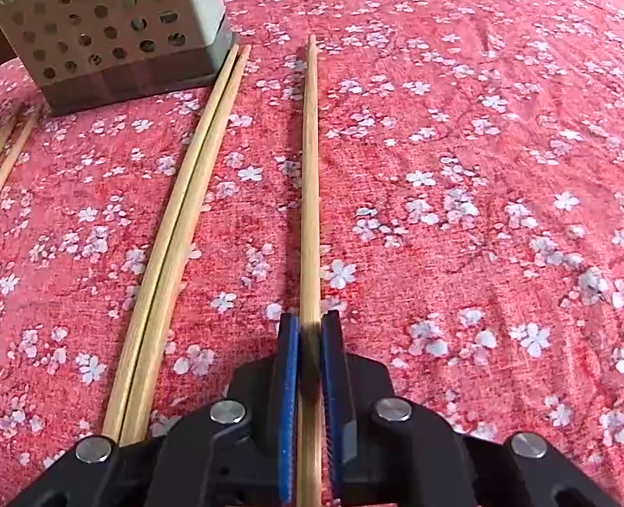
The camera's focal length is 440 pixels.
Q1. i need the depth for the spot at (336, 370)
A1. 9.2 cm

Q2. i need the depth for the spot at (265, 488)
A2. 6.6 cm

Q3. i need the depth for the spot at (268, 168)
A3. 17.3 cm

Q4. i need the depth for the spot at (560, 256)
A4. 13.0 cm

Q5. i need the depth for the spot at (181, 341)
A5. 13.4 cm

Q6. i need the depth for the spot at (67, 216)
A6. 17.6 cm

